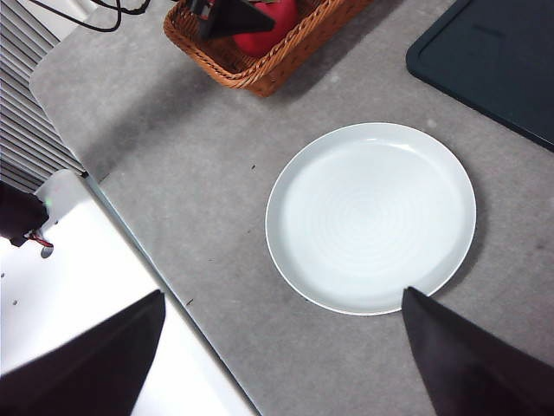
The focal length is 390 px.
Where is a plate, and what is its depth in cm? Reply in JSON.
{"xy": [370, 212], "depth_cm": 36.5}
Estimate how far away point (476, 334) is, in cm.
9.1
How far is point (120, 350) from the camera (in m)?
0.095
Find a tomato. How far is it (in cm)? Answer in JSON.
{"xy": [256, 43], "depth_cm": 46.0}
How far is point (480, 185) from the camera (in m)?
0.343
